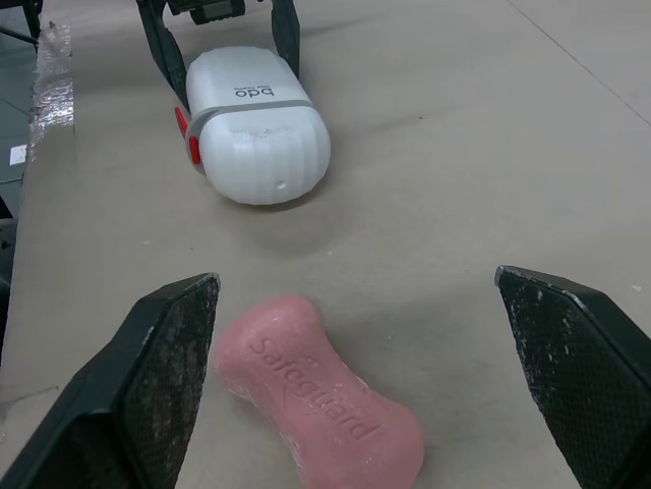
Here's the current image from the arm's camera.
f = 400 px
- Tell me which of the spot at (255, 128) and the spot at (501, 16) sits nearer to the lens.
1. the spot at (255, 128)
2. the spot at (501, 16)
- 1
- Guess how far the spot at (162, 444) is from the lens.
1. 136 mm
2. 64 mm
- 2
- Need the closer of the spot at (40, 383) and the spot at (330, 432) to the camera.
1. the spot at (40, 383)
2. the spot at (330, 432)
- 2
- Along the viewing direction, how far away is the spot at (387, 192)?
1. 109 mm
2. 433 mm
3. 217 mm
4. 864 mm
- 3
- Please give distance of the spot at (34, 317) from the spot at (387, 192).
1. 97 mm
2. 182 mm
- 2
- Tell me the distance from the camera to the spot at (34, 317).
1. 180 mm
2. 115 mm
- 1
